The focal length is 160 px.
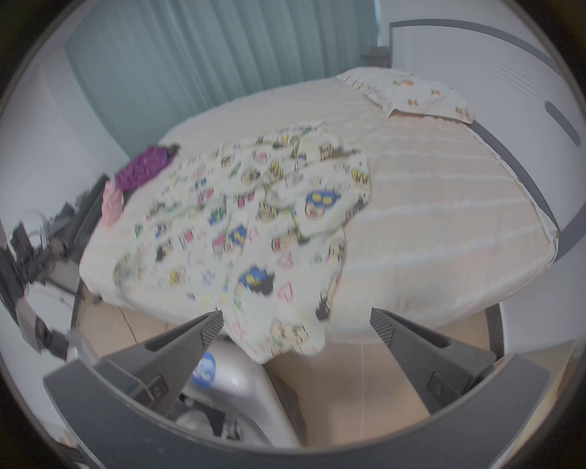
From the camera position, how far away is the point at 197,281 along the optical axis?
22.7 centimetres

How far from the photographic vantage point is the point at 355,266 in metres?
0.20

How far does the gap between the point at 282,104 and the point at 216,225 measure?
0.68m

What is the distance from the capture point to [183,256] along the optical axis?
0.26 meters

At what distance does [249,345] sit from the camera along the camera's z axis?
0.593ft

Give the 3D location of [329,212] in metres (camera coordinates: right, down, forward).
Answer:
(0.051, -0.030, 0.213)

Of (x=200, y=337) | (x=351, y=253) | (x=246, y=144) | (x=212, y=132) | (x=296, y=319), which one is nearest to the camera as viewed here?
(x=200, y=337)

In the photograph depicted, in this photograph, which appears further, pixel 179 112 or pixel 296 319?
pixel 179 112

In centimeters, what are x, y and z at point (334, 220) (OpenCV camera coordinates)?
(5.7, -2.0, 21.0)

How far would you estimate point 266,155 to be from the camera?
34.8 cm

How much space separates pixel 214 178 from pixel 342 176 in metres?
0.31

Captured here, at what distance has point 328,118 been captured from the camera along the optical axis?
16.68 inches

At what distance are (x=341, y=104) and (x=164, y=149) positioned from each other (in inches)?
31.00

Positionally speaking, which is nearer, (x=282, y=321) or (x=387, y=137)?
(x=282, y=321)

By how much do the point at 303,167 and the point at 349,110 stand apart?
1.190 feet

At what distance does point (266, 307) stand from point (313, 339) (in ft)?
0.23

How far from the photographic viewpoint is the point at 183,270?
0.24 m

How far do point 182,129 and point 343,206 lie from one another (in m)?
1.44

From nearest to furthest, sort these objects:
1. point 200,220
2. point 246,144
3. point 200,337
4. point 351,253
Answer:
1. point 200,337
2. point 351,253
3. point 200,220
4. point 246,144

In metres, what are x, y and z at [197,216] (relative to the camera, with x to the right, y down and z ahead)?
(-0.201, -0.038, 0.303)

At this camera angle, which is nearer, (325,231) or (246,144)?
(325,231)

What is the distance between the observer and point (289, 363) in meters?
0.47

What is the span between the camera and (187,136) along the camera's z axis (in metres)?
0.73
